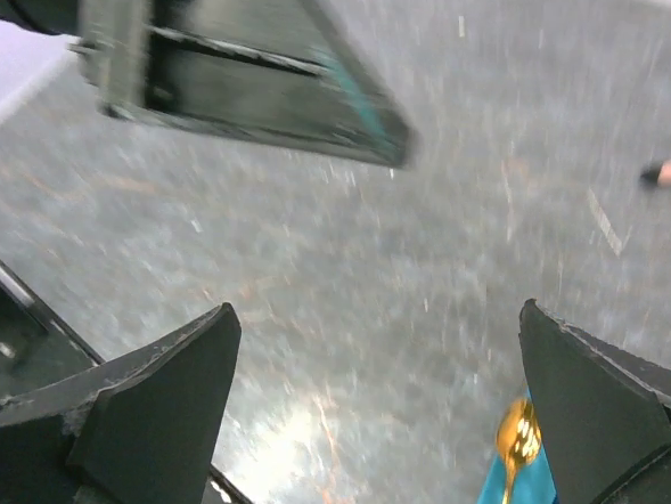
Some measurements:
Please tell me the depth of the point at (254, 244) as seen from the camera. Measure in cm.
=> About 53 cm.
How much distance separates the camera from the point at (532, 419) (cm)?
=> About 37 cm.
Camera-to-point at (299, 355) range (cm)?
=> About 46 cm.
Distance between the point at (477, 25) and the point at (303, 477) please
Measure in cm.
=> About 54 cm.
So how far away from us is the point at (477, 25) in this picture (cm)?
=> About 60 cm.
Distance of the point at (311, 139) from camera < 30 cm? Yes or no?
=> Yes.
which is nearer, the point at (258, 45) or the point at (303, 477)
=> The point at (258, 45).
